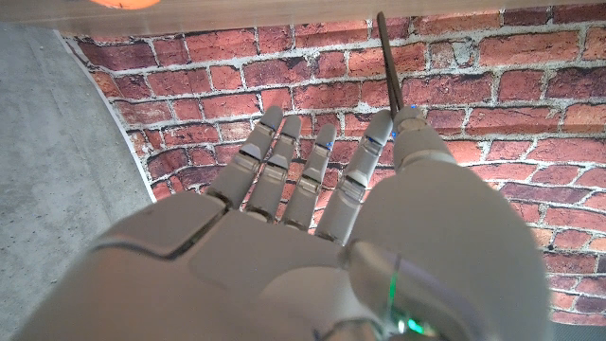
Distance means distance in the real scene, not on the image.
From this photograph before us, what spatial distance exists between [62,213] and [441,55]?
928 millimetres

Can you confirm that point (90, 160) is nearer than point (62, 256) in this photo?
No

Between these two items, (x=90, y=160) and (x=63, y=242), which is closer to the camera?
(x=63, y=242)

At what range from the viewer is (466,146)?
1.676 feet

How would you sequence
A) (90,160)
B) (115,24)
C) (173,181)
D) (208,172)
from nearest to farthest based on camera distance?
(115,24)
(90,160)
(173,181)
(208,172)

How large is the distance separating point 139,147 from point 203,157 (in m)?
0.173

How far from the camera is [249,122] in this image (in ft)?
2.113

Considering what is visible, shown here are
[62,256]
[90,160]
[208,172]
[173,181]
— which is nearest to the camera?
[62,256]

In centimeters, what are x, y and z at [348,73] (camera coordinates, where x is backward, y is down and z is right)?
(-54.9, -25.2, 11.0)

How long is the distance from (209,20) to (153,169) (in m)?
0.401

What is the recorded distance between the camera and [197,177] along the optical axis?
0.741 metres

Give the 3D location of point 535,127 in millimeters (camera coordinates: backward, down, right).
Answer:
(-478, -106, 520)

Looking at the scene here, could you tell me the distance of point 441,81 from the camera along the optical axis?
49.1 cm

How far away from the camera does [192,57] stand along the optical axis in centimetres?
58.4

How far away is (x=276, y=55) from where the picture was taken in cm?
56.2

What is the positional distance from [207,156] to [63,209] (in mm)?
344

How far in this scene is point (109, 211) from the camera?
586mm

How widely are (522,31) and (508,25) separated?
0.099 feet

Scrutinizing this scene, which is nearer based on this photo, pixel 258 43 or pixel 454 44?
pixel 454 44

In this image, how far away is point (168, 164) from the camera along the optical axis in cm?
65.2

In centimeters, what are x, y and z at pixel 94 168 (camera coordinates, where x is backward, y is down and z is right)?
(-54.7, -2.3, -55.2)

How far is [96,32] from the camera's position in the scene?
0.505 meters

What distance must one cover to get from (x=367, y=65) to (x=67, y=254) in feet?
2.734
